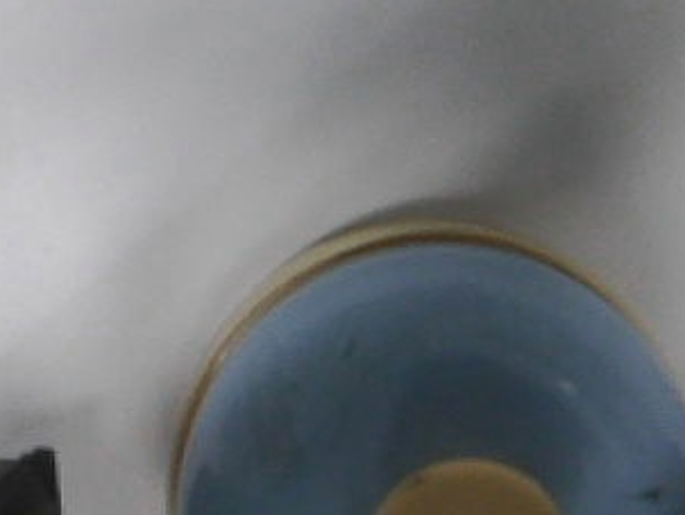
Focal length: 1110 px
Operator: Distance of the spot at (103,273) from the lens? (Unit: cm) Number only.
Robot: 14.4
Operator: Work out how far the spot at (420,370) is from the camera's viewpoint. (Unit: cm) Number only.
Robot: 11.3
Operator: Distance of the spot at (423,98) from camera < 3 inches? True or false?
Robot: False.
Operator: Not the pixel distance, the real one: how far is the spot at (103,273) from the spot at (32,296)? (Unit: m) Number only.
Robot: 0.009
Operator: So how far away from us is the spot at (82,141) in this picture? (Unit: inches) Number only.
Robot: 5.6
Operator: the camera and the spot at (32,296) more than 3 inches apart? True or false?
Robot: True.
